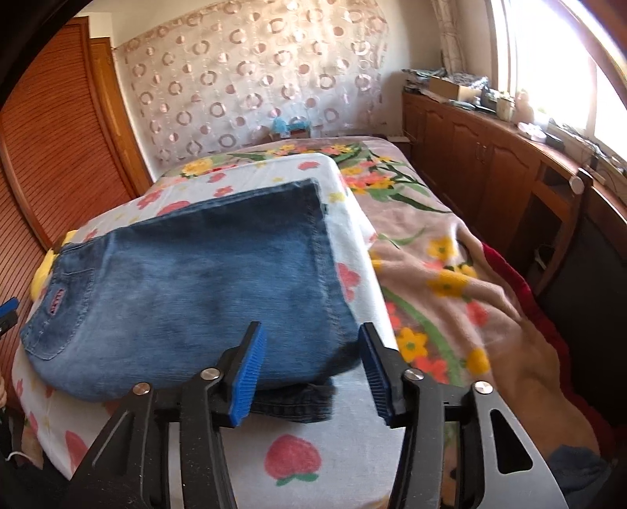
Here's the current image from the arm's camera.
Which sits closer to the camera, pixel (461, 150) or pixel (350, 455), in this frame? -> pixel (350, 455)
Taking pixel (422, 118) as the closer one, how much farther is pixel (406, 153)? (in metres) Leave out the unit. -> 0.32
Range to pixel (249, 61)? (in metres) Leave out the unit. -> 1.36
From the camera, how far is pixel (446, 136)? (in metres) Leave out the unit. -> 1.19
